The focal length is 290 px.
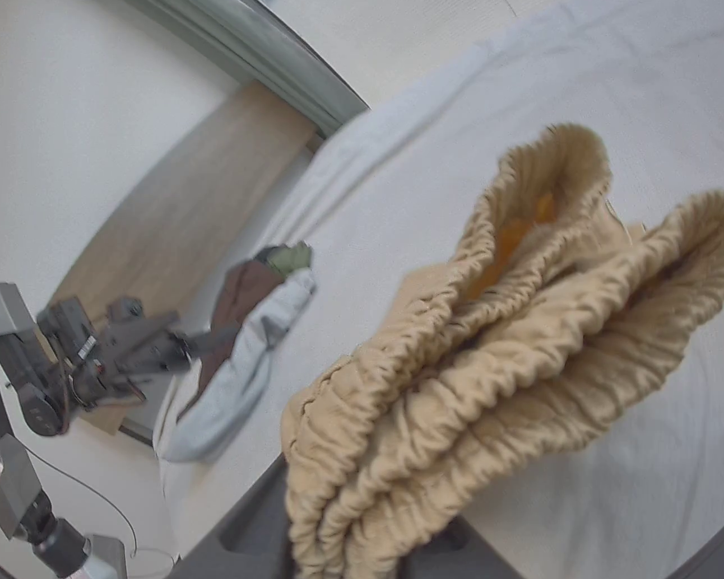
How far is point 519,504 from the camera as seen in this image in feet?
0.424

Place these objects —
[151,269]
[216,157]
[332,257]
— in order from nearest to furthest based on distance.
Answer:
[332,257]
[151,269]
[216,157]

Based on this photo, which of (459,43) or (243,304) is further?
(459,43)

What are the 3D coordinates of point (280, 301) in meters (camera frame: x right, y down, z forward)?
(-0.133, 0.019, 0.463)

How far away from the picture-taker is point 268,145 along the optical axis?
1.132 m

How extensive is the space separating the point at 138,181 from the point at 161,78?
52.6 centimetres

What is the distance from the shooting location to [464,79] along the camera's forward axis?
1.839ft

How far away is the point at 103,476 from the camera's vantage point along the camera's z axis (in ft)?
1.963

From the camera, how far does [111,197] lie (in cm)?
78.1

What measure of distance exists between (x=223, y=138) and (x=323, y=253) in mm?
862

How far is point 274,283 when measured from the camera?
51.3 centimetres

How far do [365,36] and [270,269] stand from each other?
3.563ft

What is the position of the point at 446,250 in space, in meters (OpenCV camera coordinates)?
(0.089, -0.041, 0.300)

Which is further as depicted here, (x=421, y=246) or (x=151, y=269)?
(x=151, y=269)

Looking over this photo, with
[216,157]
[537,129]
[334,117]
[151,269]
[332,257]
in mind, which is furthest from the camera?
[334,117]

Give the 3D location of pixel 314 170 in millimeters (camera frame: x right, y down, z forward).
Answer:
(-183, -473, 1096)

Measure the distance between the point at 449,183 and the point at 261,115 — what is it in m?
1.140

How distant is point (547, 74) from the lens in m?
0.340

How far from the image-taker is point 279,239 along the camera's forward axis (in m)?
0.804

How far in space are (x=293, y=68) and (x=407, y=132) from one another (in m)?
0.827

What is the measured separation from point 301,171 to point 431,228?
1133 millimetres

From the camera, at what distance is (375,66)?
3.449 ft
